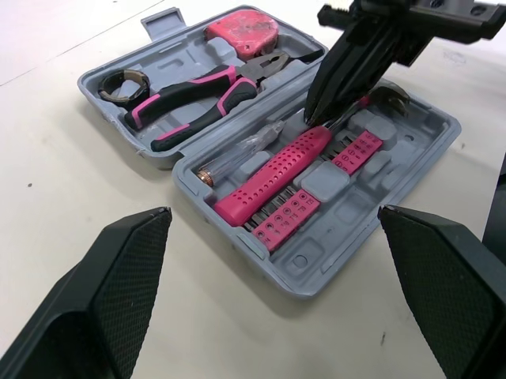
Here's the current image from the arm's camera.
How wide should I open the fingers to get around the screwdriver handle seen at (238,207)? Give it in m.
Close to 0.02 meters.
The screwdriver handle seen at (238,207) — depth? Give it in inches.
Its depth is about 7 inches.
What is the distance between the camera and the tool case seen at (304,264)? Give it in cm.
Roughly 18 centimeters.
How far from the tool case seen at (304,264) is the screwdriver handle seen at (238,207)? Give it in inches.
I'd say 2 inches.
